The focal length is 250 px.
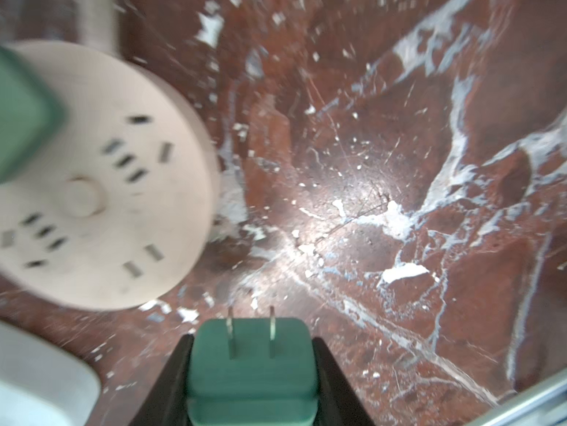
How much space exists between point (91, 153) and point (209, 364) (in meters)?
0.082

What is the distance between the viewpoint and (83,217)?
93 mm

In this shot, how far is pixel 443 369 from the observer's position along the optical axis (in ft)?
0.618

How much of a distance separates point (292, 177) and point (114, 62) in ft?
0.280

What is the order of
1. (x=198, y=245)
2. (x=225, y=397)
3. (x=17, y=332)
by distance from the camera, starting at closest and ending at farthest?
(x=225, y=397) < (x=198, y=245) < (x=17, y=332)

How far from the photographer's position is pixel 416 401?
7.74 inches

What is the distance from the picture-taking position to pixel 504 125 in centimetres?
13.5

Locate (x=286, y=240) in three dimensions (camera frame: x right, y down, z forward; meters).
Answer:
(0.001, 0.014, 0.140)

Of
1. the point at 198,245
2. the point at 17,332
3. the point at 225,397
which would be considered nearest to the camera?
the point at 225,397

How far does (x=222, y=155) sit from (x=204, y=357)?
8.3 cm

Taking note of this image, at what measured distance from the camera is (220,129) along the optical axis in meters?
0.117

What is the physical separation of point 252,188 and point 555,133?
159 millimetres

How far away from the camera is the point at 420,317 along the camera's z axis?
170 mm

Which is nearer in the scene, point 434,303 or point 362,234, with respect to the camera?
point 362,234

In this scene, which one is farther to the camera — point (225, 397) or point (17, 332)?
point (17, 332)

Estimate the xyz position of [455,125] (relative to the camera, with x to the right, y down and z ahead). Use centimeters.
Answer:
(8.6, -4.1, 13.2)

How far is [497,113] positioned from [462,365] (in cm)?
15.9

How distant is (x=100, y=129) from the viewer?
84 millimetres

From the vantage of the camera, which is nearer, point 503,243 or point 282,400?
point 282,400

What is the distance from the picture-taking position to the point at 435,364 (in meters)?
0.186

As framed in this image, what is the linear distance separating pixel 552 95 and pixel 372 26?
0.321ft

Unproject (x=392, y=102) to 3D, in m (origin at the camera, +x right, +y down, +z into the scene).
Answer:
(0.052, -0.050, 0.124)

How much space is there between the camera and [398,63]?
11.9 cm
